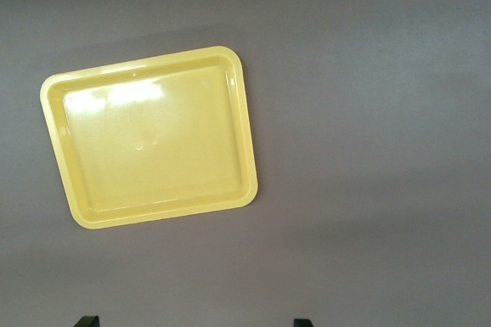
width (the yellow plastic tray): 33 centimetres
